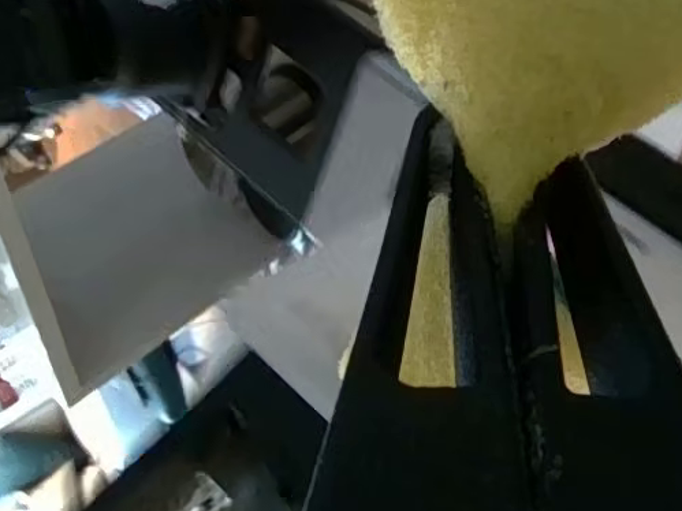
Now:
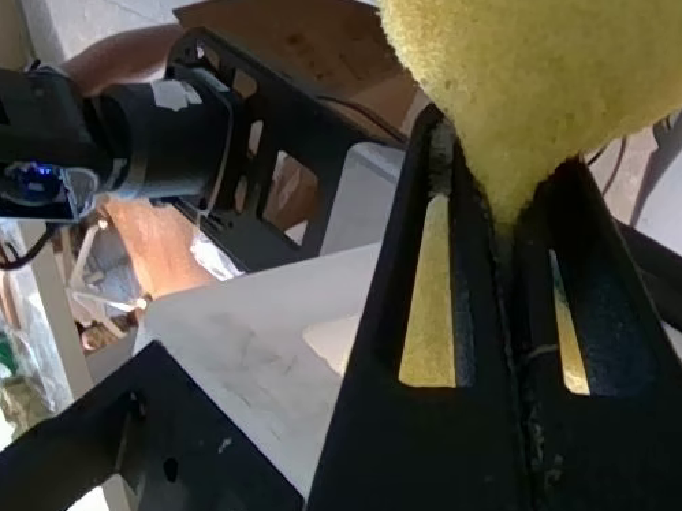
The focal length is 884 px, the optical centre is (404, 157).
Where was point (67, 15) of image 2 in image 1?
out of view
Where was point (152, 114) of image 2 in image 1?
[137, 12]
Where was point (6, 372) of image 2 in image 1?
out of view
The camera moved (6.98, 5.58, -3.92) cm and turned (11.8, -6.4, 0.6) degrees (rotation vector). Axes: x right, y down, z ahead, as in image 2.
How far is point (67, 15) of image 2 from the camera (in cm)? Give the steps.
Match in image 1: out of view, so can't triangulate
Estimated depth ≈ 323.5 cm
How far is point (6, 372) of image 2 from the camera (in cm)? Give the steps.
Match in image 1: out of view, so can't triangulate
Estimated depth ≈ 167.6 cm
